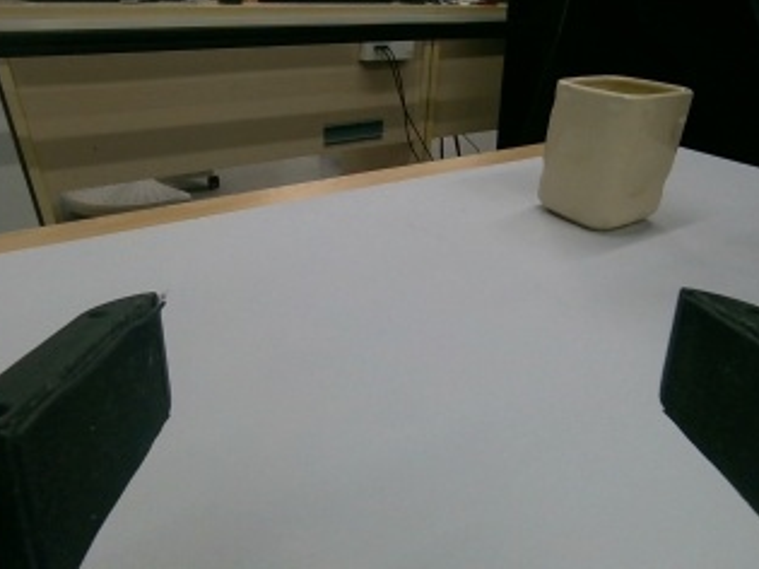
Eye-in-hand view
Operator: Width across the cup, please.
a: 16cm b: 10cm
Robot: b
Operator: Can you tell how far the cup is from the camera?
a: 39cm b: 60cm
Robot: a
